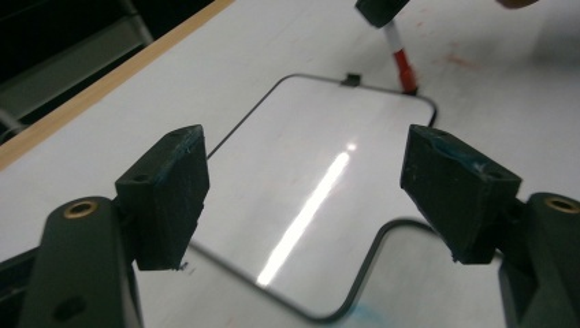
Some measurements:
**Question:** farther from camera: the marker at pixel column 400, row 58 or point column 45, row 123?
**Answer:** point column 45, row 123

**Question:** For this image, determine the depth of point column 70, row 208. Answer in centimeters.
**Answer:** 7.2 cm

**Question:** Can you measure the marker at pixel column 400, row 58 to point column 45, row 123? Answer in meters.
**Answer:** 0.454 m

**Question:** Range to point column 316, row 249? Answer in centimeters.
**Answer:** 18.9 cm

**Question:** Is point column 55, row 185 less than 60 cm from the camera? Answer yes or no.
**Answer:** yes

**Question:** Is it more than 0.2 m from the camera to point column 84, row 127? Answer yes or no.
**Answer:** yes

